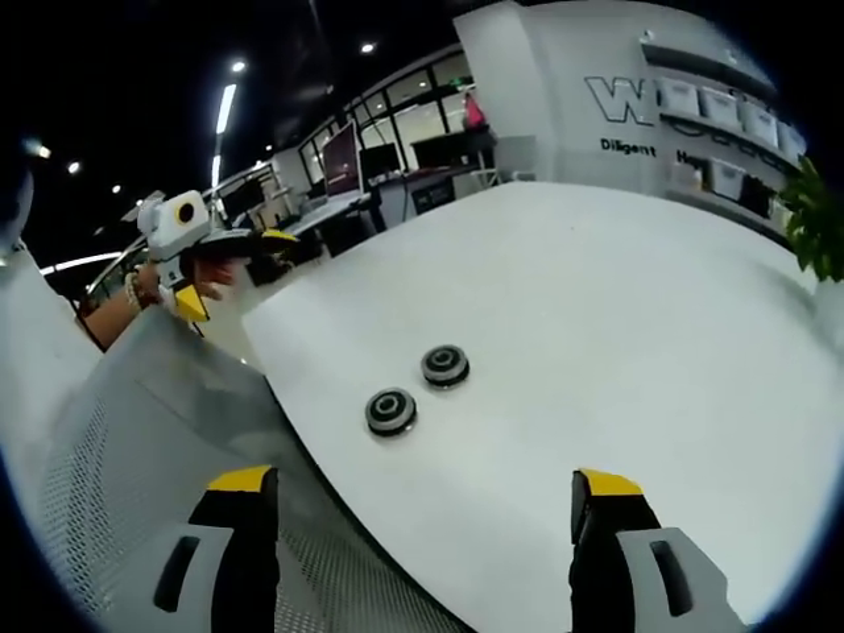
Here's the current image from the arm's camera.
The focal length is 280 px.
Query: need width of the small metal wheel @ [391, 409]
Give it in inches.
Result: 1.6
